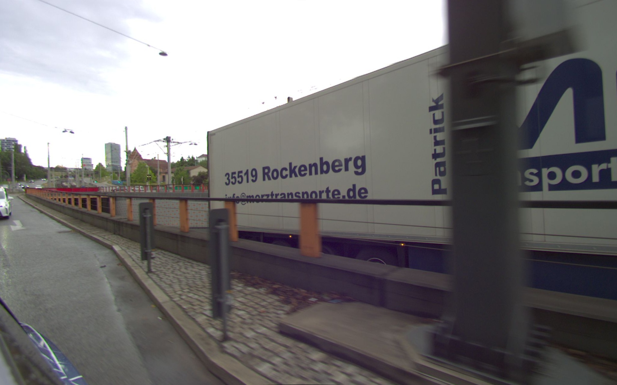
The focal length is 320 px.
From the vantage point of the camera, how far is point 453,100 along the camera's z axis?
220 centimetres

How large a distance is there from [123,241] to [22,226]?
354 inches

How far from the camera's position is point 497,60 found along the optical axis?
191cm

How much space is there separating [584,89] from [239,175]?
22.4 ft

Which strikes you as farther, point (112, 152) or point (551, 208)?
point (112, 152)

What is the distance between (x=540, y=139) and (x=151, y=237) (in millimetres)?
7973

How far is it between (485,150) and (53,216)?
2185cm

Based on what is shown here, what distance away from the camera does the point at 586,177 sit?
359cm

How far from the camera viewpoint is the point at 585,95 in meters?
3.57

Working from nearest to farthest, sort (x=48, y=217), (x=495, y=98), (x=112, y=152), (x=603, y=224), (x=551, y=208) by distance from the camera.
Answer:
(x=495, y=98) → (x=603, y=224) → (x=551, y=208) → (x=48, y=217) → (x=112, y=152)

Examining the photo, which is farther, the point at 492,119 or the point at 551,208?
the point at 551,208

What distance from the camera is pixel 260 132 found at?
7.76 meters

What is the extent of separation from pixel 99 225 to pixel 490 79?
1334 cm

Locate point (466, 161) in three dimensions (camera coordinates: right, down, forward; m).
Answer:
(1.05, -0.19, 2.07)

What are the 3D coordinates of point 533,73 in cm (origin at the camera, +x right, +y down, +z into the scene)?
(129, -65, 180)

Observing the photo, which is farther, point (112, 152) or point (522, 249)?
point (112, 152)

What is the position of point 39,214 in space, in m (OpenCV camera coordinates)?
(-16.60, 1.44, 20.13)

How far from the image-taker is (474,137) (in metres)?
2.04

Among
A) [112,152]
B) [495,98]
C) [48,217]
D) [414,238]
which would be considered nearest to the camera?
[495,98]

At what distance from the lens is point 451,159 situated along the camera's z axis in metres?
2.12

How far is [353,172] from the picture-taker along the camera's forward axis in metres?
5.81

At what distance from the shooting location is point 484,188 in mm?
1985

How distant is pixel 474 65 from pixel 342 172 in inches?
161
